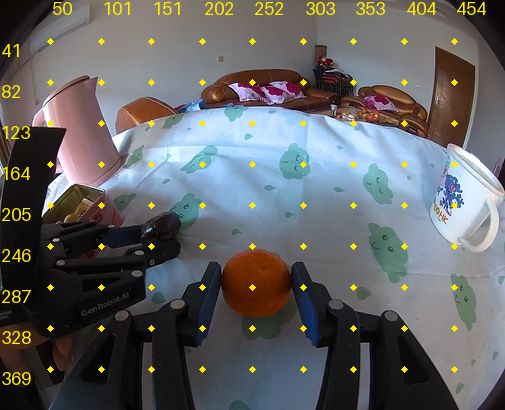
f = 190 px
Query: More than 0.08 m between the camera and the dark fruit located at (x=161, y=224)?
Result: yes
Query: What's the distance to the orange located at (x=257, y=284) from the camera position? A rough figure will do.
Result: Estimated at 0.11 m.
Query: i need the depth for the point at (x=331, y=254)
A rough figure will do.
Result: Maybe 0.16 m.
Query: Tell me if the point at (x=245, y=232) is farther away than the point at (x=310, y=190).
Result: no
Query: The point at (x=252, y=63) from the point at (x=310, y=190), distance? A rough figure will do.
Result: My estimate is 3.24 m.
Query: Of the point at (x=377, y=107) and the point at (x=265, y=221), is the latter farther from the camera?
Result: no
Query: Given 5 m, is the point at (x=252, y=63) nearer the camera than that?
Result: yes
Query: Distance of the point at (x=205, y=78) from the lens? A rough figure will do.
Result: 2.11 m, roughly.
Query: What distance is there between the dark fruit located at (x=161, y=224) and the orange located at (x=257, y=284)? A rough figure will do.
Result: Approximately 0.10 m.
